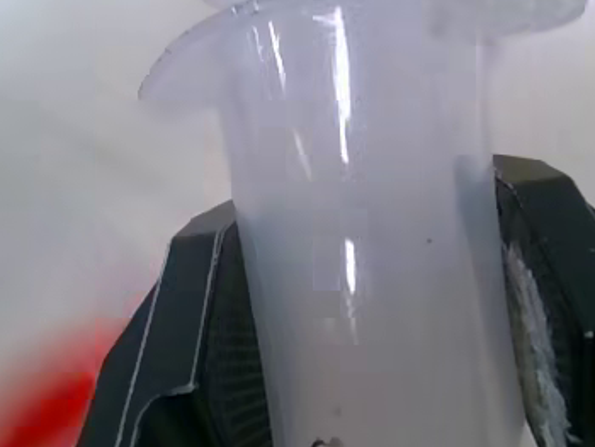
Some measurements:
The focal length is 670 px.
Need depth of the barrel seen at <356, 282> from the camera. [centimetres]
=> 7.8 centimeters
